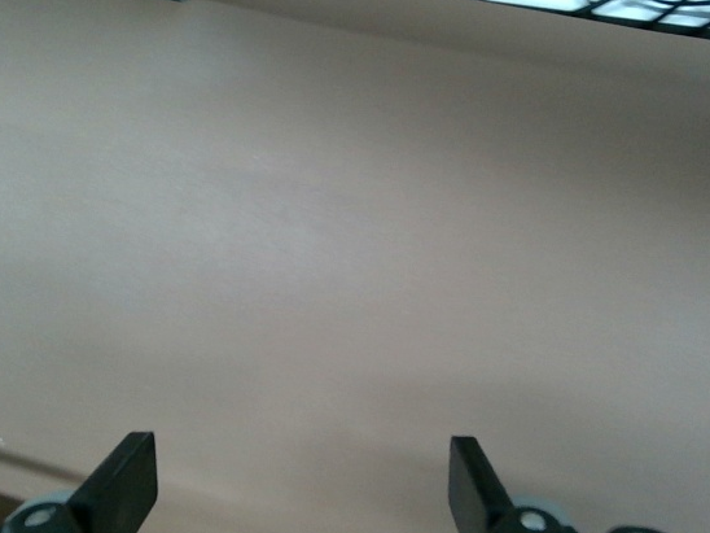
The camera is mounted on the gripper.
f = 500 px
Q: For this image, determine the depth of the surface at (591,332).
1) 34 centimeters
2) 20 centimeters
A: 1
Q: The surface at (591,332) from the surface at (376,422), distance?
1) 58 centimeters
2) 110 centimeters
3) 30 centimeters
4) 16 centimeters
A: 4
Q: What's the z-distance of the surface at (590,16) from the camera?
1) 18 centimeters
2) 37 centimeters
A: 2
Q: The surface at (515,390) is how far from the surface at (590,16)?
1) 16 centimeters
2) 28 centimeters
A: 2
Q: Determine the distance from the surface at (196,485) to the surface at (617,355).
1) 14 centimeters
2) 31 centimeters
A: 2
